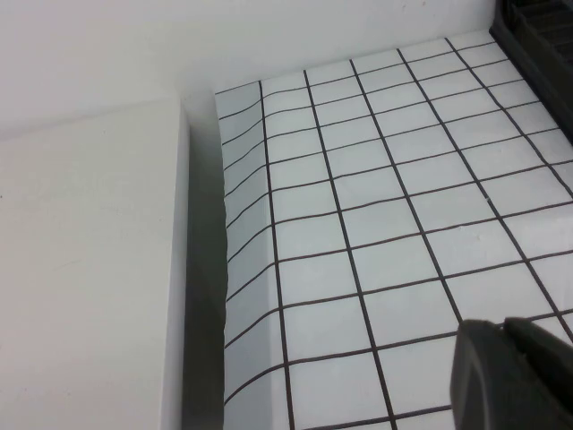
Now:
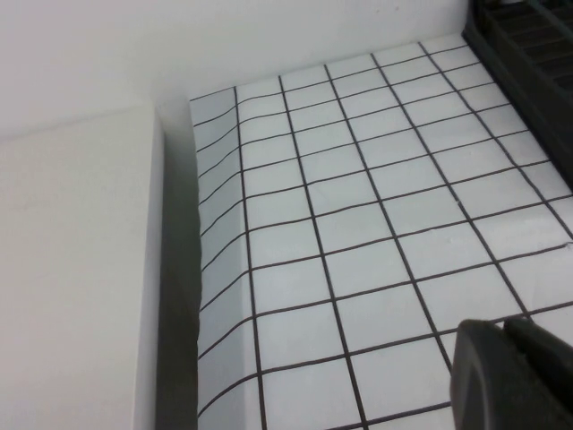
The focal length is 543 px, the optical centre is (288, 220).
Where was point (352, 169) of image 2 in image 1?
[378, 164]
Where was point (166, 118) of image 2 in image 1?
[191, 111]
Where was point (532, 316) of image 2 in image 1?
[563, 316]
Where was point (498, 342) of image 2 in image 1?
on the gripper
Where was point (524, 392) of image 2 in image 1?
on the gripper
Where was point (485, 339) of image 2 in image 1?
on the gripper
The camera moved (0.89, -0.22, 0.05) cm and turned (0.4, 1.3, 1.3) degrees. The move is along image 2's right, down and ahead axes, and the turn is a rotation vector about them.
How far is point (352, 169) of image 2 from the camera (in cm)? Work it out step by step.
In image 1: (378, 164)
Lens distortion: small
Without the rotation = (378, 164) rotated by (-0.4, -1.3, -1.3) degrees = (364, 166)
Parallax in x = 364 - 352 = 12 px
Pixels from centre = 364 - 288 = 76 px
Depth = (focal length * move right - pixels from centre * move ahead) / parallax = (543 * 0.89 - 76 * 0.05) / 12 = (483.27 - 3.8) / 12 = 479.47 / 12 = 40.0 cm
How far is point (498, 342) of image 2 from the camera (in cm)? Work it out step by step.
In image 1: it moves with the camera, so can't triangulate
Estimated depth: about 9.9 cm
